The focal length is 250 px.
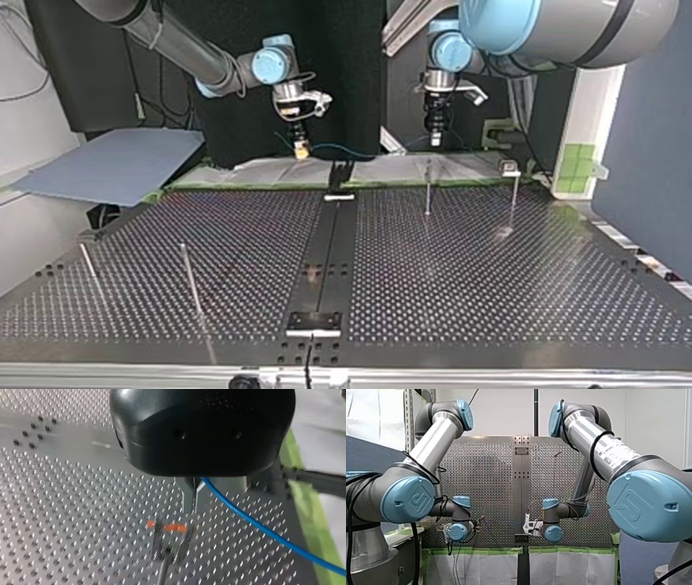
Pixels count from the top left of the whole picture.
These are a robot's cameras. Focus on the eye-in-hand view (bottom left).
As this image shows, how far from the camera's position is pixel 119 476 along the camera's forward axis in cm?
45.2

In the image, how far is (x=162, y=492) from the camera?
1.450 ft

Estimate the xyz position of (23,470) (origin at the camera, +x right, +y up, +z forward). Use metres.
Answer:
(-0.266, 0.043, 0.434)

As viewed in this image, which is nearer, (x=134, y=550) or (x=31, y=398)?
(x=134, y=550)

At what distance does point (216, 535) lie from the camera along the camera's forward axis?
0.40 meters

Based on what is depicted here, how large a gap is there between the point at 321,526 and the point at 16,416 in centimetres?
64.2

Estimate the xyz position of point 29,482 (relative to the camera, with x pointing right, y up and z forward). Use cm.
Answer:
(-24.3, 2.0, 41.5)

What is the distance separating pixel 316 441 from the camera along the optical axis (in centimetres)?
63.1

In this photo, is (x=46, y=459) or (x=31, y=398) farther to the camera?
(x=31, y=398)

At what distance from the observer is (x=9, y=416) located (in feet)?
1.73

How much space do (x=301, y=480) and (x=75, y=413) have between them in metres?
0.52

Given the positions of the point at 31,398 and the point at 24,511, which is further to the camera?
the point at 31,398

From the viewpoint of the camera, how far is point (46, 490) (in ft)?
1.34

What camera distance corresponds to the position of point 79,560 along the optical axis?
1.104 feet

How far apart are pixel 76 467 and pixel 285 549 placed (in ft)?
1.26

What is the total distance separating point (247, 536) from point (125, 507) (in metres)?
0.20

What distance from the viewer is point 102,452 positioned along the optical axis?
1.610 ft
